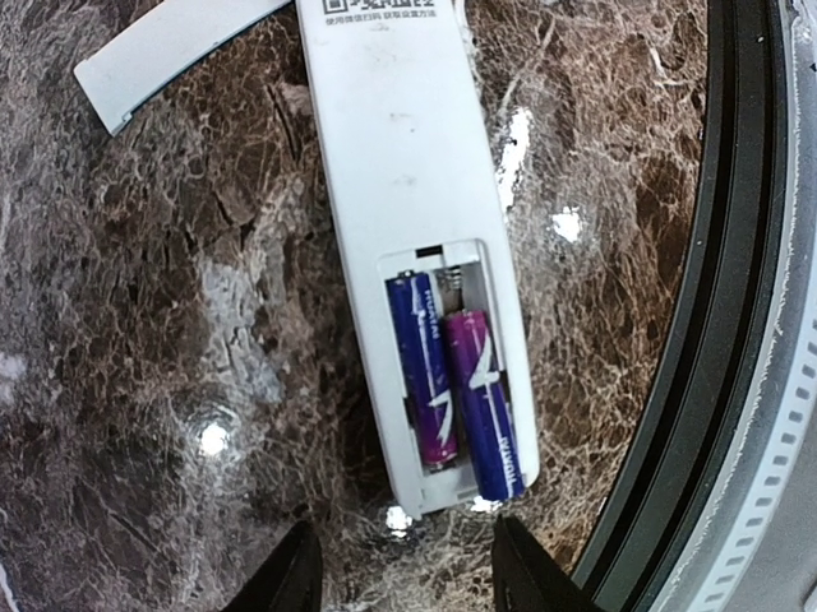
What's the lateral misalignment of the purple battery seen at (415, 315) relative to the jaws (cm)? For the fingers to line up with the purple battery seen at (415, 315), the hand should shift 0.1 centimetres right.
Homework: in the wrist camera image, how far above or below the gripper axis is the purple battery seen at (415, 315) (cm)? To line the gripper up with the purple battery seen at (415, 315) in its own frame, it must move 4.9 centimetres up.
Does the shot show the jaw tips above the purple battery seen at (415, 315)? No.
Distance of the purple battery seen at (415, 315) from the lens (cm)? By my estimate, the purple battery seen at (415, 315) is 9.0 centimetres from the camera.
